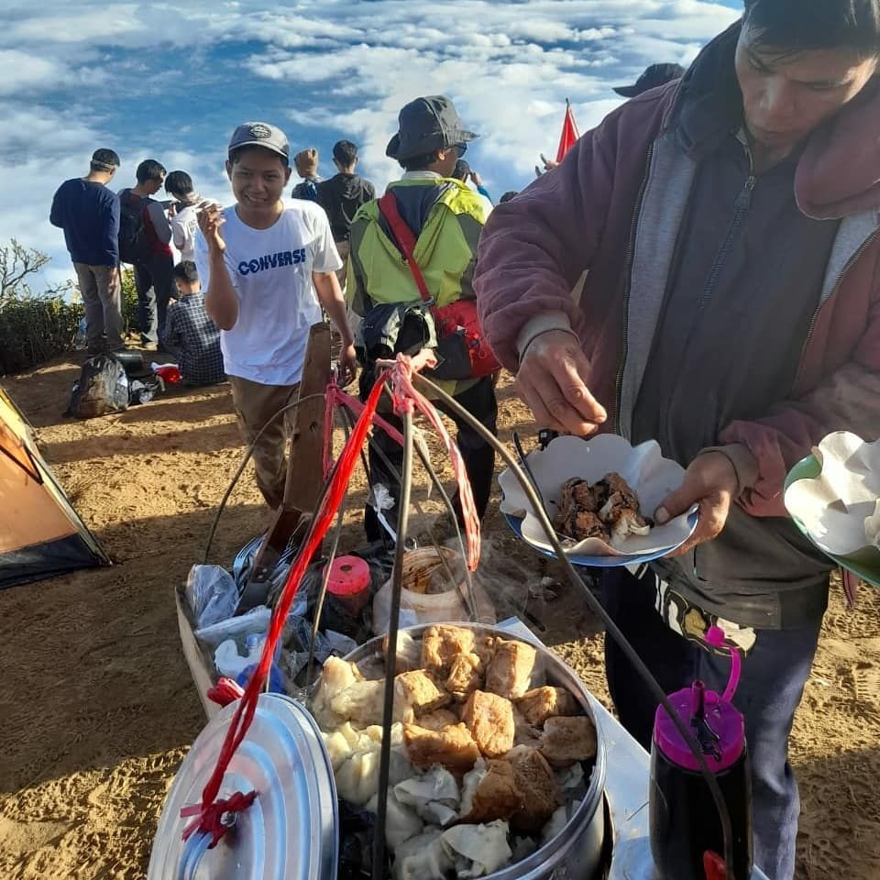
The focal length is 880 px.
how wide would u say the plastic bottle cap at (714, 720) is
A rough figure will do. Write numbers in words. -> eighty-three millimetres
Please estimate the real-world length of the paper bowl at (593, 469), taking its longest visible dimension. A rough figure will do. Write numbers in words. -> two hundred forty-eight millimetres
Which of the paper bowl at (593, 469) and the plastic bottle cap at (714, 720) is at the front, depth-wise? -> the plastic bottle cap
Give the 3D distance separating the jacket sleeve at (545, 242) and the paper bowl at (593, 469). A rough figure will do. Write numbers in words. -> three hundred millimetres
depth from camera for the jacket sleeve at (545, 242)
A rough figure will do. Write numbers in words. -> one thousand one hundred twenty-seven millimetres
